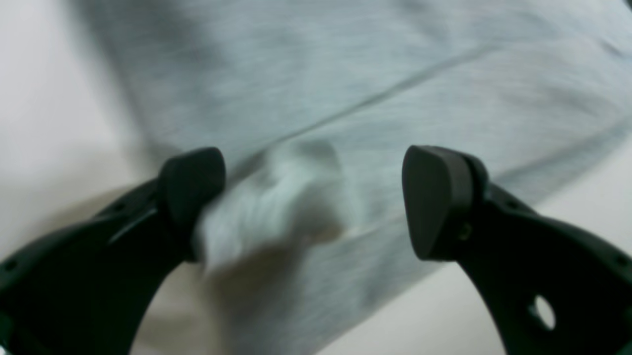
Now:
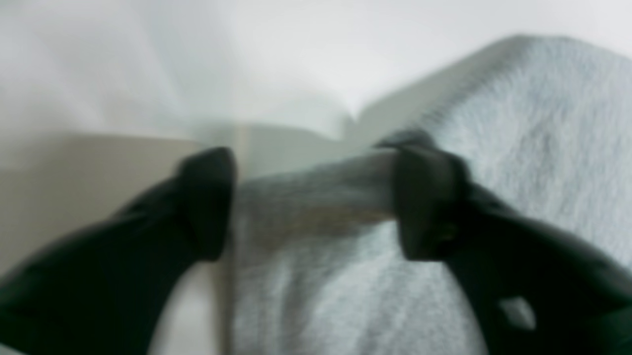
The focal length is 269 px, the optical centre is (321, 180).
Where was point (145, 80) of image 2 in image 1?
out of view
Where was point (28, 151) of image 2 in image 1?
out of view
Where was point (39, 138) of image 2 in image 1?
out of view
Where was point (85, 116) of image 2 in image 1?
out of view
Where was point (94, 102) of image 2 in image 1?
out of view
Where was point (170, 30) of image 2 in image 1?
out of view
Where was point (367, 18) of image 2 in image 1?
out of view
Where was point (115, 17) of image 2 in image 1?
out of view
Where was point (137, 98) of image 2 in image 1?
out of view
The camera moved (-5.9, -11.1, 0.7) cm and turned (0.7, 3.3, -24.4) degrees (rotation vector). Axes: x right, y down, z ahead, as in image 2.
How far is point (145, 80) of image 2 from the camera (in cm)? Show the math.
Same point in image 1: out of view, so can't triangulate
Depth by eye ≈ 10.8 cm
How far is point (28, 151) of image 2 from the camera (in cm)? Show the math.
Same point in image 1: out of view, so can't triangulate
Depth by eye ≈ 9.9 cm
